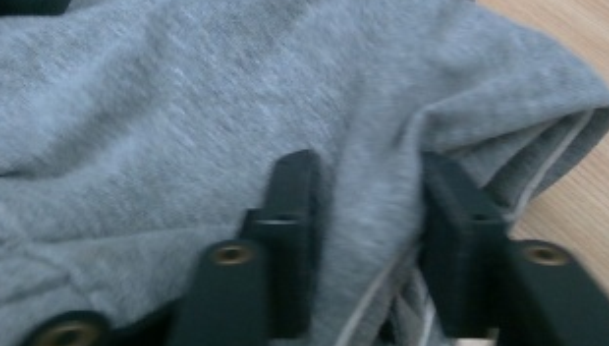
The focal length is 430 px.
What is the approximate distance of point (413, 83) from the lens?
10.8 centimetres

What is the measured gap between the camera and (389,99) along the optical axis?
10.7 cm

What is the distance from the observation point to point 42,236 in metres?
0.101

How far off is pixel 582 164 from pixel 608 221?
2.2cm

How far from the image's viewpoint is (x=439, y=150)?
0.333 ft

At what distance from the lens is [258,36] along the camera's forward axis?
0.419 feet

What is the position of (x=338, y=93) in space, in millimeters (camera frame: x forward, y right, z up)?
(118, 10, 22)

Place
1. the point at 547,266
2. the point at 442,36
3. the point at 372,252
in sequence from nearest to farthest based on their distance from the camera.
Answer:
the point at 547,266 → the point at 372,252 → the point at 442,36

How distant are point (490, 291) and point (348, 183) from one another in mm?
38

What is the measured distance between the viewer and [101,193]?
0.105m

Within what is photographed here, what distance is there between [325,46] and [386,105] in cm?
3.1

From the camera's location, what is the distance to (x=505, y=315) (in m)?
0.065

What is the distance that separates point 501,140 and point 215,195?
73 millimetres

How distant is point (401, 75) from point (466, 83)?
0.055 ft

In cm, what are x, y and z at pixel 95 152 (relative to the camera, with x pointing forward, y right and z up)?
(11.3, -5.4, 0.5)

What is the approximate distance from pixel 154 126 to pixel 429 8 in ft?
0.278

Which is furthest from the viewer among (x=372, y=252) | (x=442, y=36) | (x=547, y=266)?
(x=442, y=36)

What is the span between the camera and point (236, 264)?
67 mm

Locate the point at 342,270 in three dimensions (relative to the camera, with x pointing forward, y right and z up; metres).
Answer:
(0.085, 0.008, -0.019)

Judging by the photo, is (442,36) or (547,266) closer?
(547,266)

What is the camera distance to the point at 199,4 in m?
0.127

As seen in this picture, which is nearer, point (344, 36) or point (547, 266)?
point (547, 266)

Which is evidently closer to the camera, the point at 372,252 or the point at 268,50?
the point at 372,252
